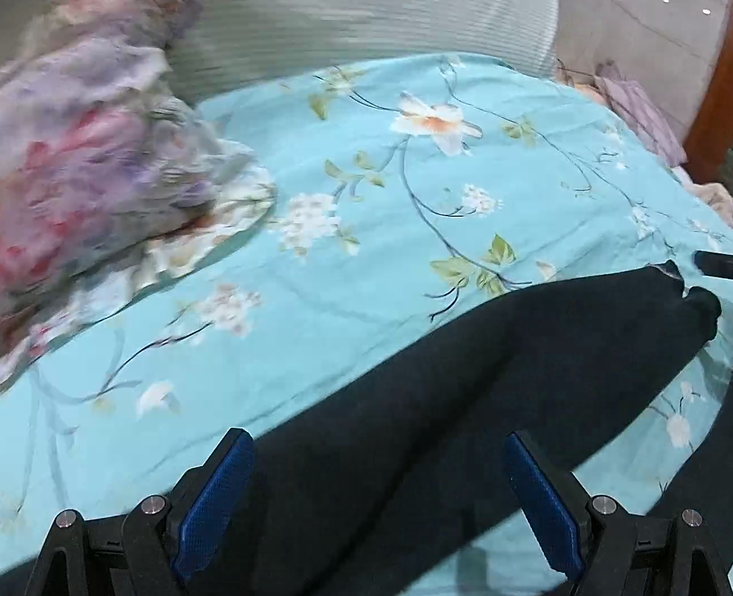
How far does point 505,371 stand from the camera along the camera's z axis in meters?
0.180

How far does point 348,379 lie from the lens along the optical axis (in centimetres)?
19.3

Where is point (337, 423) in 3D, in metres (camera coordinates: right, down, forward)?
(-0.013, 0.056, 0.149)

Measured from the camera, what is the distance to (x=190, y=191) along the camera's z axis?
0.246m

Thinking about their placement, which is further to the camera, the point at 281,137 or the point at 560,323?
the point at 281,137

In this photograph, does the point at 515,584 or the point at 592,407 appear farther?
the point at 592,407

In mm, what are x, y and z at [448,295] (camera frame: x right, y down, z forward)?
(53, -2, 221)

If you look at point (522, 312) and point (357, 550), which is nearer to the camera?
point (357, 550)

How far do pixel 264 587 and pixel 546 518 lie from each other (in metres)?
0.124

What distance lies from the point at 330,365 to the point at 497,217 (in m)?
0.179

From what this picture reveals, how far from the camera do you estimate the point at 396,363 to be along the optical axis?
0.168 metres

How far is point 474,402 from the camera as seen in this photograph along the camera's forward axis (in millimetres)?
168

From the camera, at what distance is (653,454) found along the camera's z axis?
0.490 ft

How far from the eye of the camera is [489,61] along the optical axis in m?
0.451

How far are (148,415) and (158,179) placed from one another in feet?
0.564

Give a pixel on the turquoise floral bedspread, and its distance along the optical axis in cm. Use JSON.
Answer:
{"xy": [385, 195], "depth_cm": 27.8}

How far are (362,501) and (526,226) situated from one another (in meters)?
0.238

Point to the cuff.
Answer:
(689, 302)

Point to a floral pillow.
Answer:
[58, 184]

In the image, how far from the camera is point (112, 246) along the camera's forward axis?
0.220 m
